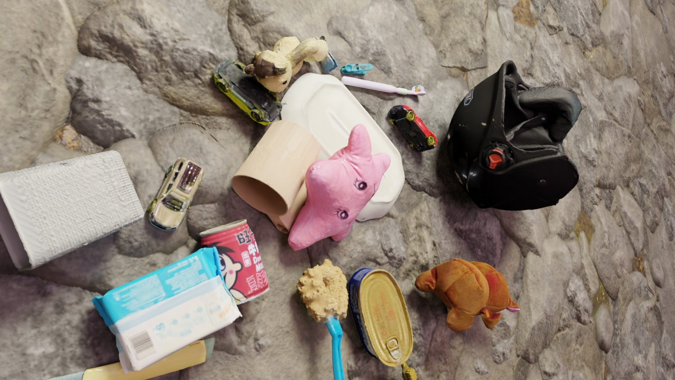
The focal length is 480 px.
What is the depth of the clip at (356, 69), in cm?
80.8
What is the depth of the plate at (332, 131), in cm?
76.8
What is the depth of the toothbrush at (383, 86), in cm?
84.5
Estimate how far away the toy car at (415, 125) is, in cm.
85.2
